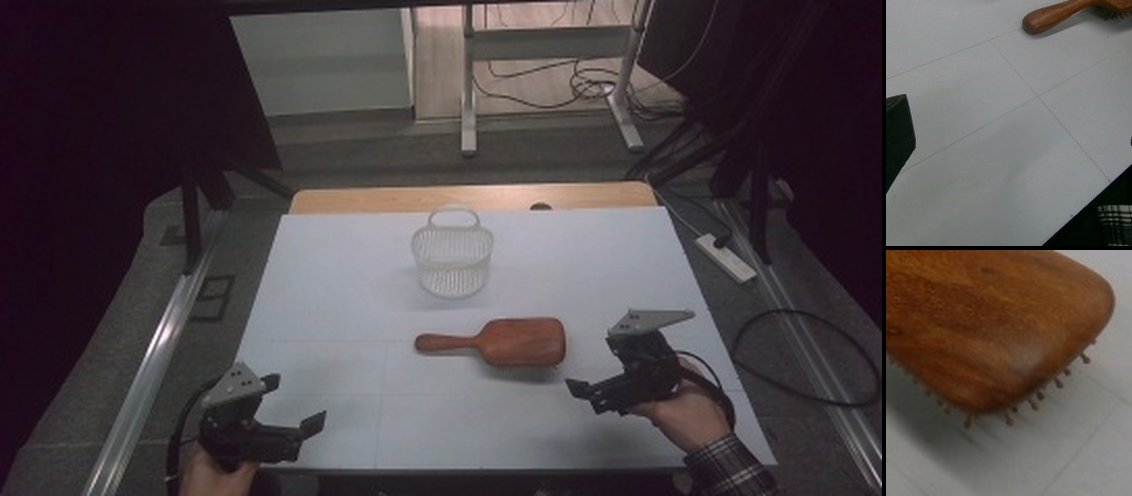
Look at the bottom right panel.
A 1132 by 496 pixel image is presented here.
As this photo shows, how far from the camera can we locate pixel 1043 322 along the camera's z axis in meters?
0.17

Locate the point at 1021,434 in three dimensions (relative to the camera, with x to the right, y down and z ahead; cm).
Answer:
(0.5, 2.8, 20.4)

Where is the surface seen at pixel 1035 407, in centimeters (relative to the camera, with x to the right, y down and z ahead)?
(1.1, 1.5, 19.8)

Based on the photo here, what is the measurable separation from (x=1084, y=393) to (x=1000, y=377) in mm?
69

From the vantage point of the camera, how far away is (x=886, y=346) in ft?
0.58

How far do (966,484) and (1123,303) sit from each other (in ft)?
0.40

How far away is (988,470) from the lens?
195mm

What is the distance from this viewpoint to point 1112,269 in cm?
25.4

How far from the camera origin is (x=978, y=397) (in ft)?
0.52

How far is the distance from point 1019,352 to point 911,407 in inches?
2.84

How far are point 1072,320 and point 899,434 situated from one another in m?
0.09

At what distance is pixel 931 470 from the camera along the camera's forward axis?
19.3 centimetres

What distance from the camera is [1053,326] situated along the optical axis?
16.7cm

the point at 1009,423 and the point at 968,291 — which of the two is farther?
the point at 1009,423

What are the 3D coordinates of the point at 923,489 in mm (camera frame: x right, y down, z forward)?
(-38, 51, 189)

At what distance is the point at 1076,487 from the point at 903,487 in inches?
2.95

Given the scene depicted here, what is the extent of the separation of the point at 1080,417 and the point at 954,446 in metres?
0.06

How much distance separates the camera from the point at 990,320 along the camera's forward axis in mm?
168

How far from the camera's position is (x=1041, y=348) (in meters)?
0.16

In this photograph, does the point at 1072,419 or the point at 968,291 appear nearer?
the point at 968,291
